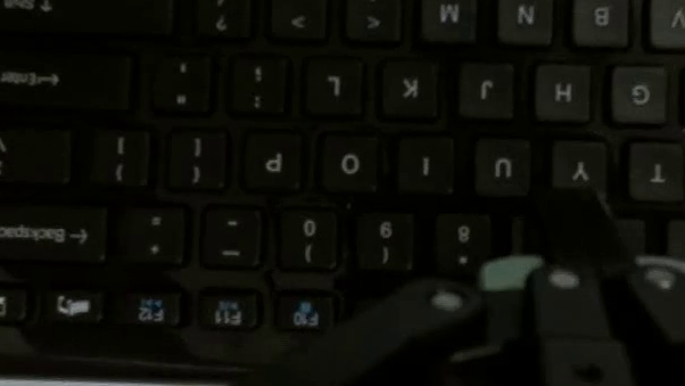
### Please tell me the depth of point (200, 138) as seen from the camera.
approximately 21.1 cm

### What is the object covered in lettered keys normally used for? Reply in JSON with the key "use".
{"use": "typing text and commands into a computer"}

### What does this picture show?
It shows a black keyboard seen upside down in dim light, with dark gripper parts reaching in at the bottom right.

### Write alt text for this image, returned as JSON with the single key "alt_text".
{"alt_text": "Dim close-up of an upside-down black keyboard with white lettering and a dark gripper over its keys"}

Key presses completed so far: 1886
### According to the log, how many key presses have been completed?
1886 key presses have been completed so far.

